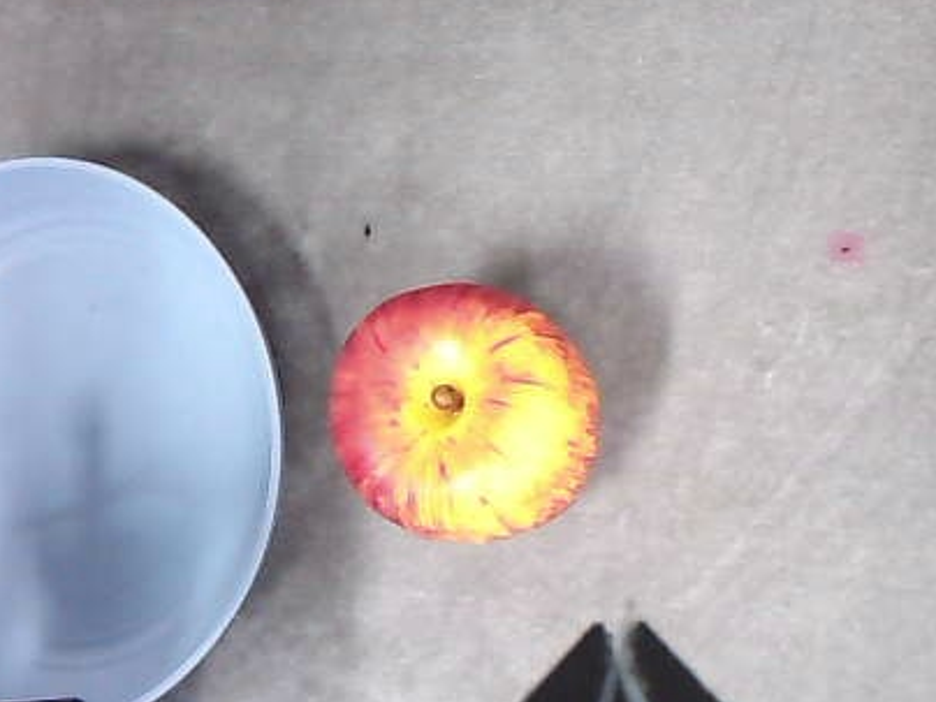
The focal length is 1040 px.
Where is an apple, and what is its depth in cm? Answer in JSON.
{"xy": [466, 411], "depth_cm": 28.4}
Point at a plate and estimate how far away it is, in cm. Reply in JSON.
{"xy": [52, 439], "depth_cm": 39.6}
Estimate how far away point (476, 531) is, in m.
0.29
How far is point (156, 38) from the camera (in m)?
0.39
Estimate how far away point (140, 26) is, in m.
0.39
